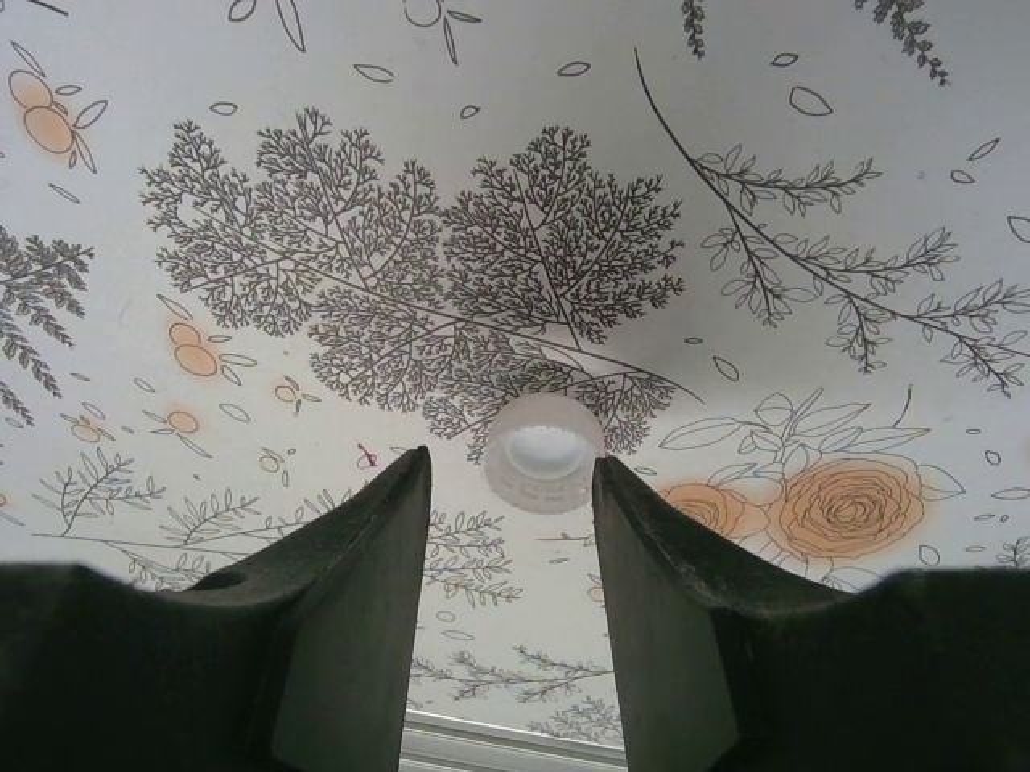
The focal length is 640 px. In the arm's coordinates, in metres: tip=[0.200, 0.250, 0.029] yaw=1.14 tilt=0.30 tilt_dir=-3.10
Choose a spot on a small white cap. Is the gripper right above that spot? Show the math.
Small white cap: at (544, 443)
Where the gripper would land: (519, 427)
Error right in the image ~ 0.007 m
Error up in the image ~ -0.005 m
Image right, in the arm's axes = (cos(yaw), sin(yaw)) = (cos(1.14), sin(1.14)) = (0.418, 0.909)
Image up, in the arm's axes = (-sin(yaw), cos(yaw)) = (-0.909, 0.418)
Move = error right * image right + error up * image up = 0.007 * (0.418, 0.909) + (-0.005) * (-0.909, 0.418) = (0.007, 0.004) m
Goal = tip + move = (0.200, 0.250) + (0.007, 0.004) = (0.207, 0.254) m
Distance to move = sqrt(0.007**2 + 0.004**2) = 0.008 m
Lined up (within 0.02 m)? 0.008 < 0.02, so yes
